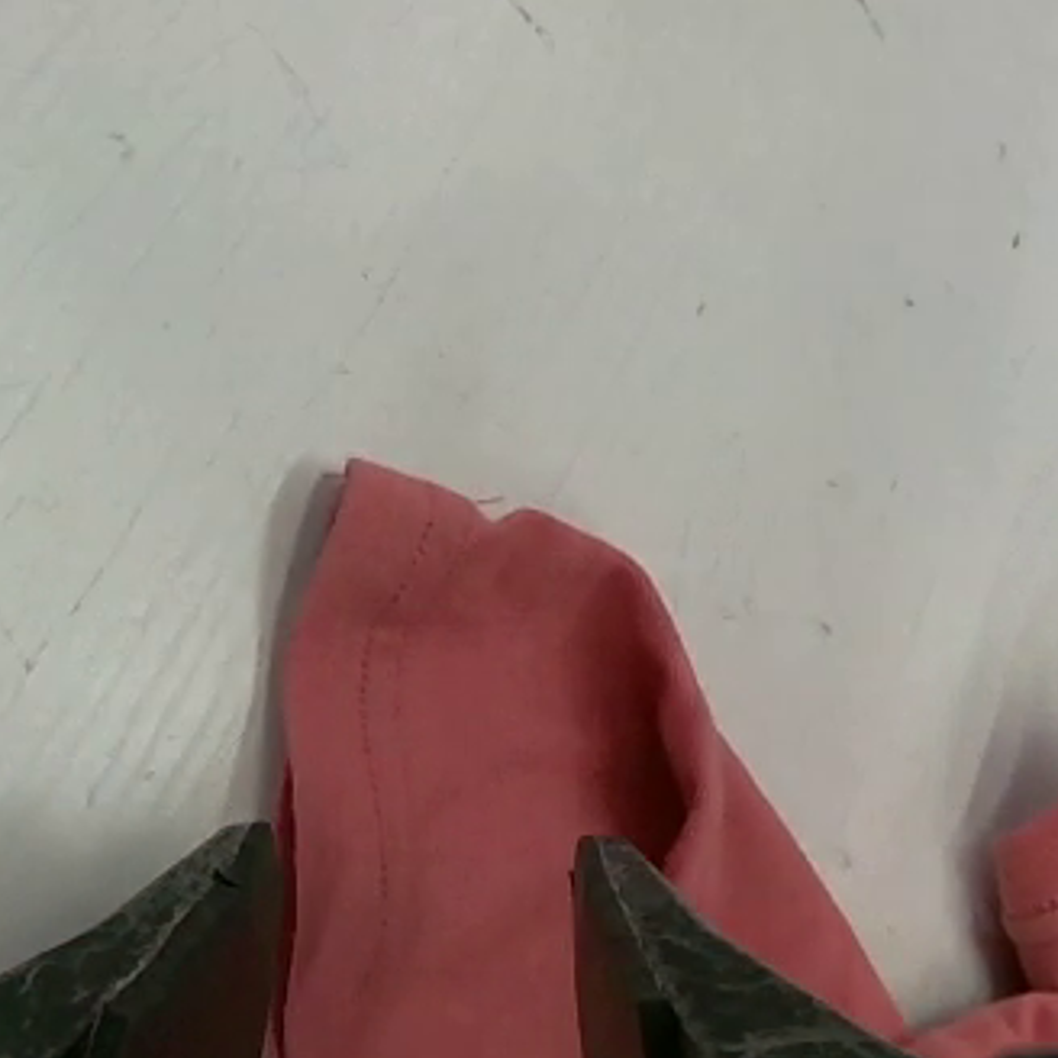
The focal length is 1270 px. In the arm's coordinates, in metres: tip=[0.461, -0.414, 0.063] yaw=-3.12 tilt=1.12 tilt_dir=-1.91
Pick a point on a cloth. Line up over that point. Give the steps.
Cloth: pixel (427, 998)
Going straight down, the gripper lands at: (285, 862)
Gap right in the image ≈ 0.026 m
Gap up in the image ≈ -0.021 m
Image right, in the arm's axes = (cos(yaw), sin(yaw)) = (cos(-3.12), sin(-3.12)) = (-1.000, -0.022)
Image up, in the arm's axes = (-sin(yaw), cos(yaw)) = (0.022, -1.000)
Move = gap right × image right + gap up × image up = 0.026 × (-1.000, -0.022) + (-0.021) × (0.022, -1.000) = (-0.026, 0.020) m
Target = tip + move = (0.461, -0.414) + (-0.026, 0.020) = (0.435, -0.394) m
Length of the move = √((-0.026)² + 0.020²) = 0.033 m
Lined up before moving (within 0.02 m)? 0.033 ≥ 0.02, so no
